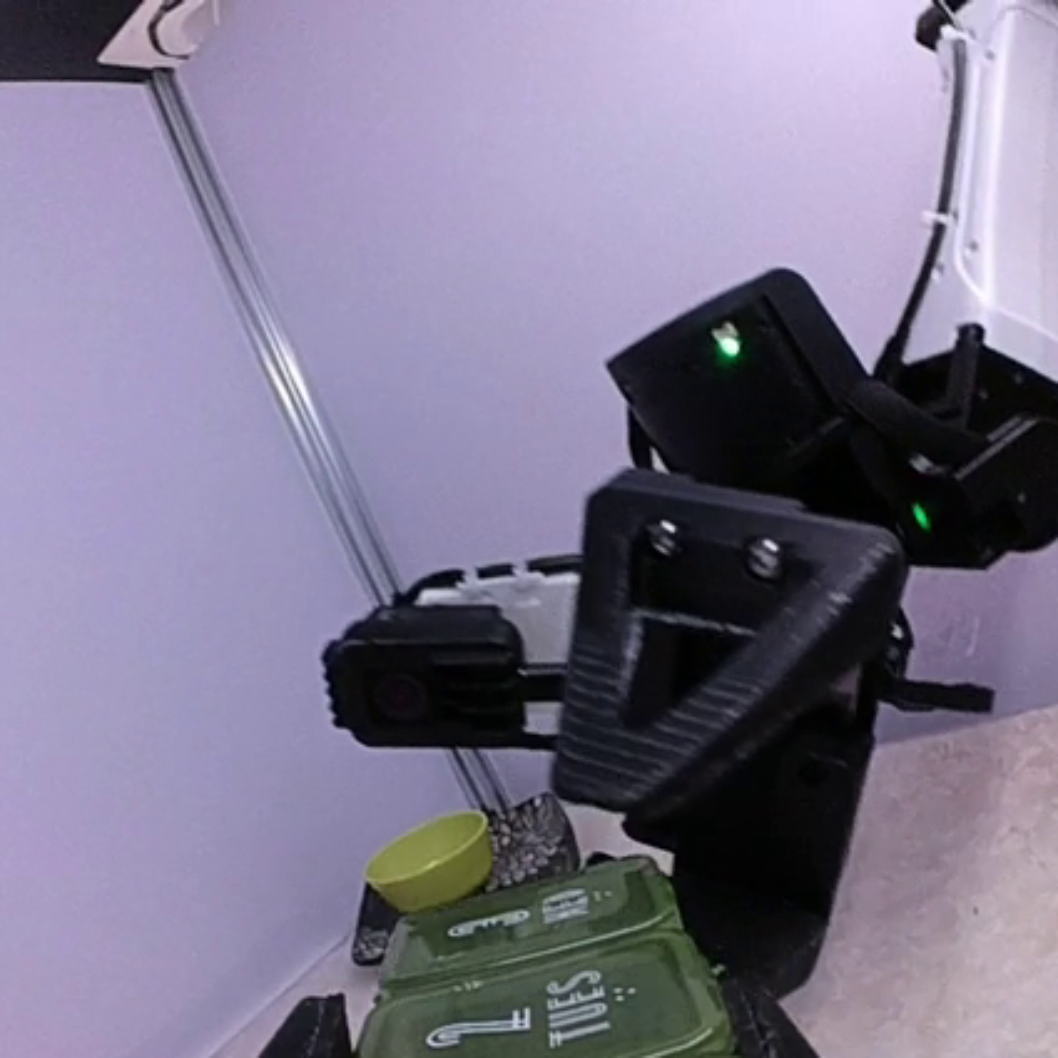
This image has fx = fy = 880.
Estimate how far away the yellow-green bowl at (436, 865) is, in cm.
70.3
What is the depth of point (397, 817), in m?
0.882
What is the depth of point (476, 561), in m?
0.881
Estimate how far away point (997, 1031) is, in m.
0.311
